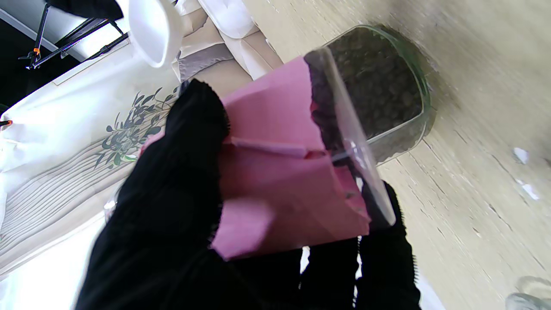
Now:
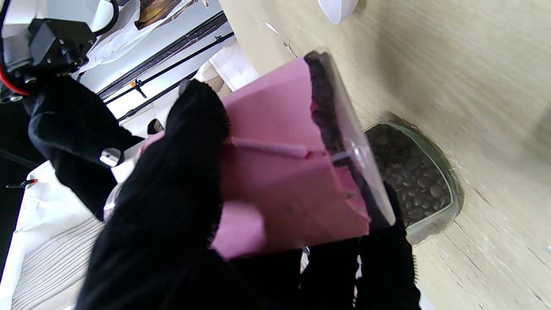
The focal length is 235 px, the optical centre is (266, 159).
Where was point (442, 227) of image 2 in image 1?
[410, 145]
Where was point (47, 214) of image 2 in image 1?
[27, 155]
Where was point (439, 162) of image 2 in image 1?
[415, 67]
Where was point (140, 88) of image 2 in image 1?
[115, 22]
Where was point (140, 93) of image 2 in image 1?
[115, 27]
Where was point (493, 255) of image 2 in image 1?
[456, 172]
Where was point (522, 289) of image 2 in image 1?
[479, 204]
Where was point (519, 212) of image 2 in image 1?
[489, 113]
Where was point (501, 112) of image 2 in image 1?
out of view
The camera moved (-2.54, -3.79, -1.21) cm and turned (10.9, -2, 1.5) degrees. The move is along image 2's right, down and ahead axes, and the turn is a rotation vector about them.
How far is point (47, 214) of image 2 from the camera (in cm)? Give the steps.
In image 1: (27, 155)
Lens distortion: small
Without the rotation = (27, 155) rotated by (-10.9, 2, -1.5) degrees = (40, 206)
Shift in y = 206 − 214 = -8 px, too small to triangulate
Estimated depth ≈ 92.2 cm
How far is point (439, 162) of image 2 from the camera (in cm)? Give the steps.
In image 1: (415, 67)
Lens distortion: small
Without the rotation = (415, 67) rotated by (-10.9, 2, -1.5) degrees = (416, 110)
Shift in y = 110 − 162 = -52 px
Pixels from centre = 110 − 159 = -49 px
Depth = (focal length × move down − pixels from centre × move ahead) / shift = (235 × (-3.79) − (-49) × (-1.21)) / (-52) = (-890.65 − 59.29) / (-52) = -949.94 / (-52) = 18.3 cm
